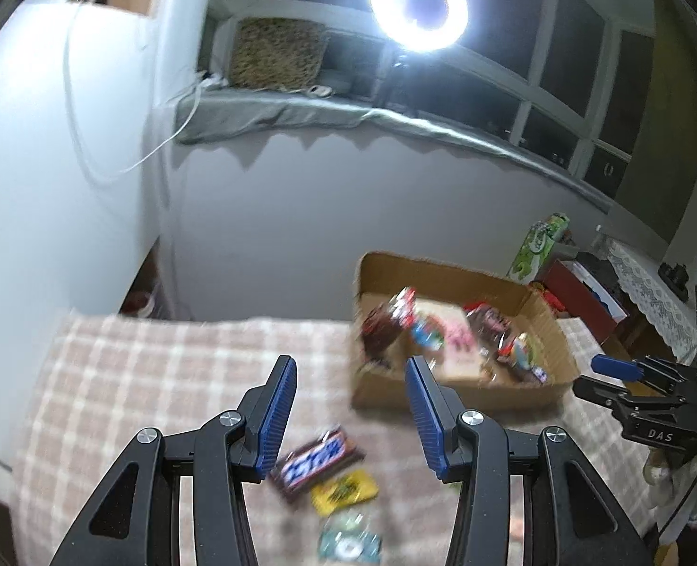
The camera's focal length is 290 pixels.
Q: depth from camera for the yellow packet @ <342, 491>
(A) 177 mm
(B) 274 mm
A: A
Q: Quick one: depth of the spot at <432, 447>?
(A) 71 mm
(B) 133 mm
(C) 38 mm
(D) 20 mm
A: A
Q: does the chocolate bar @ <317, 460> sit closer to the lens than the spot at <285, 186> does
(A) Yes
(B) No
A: A
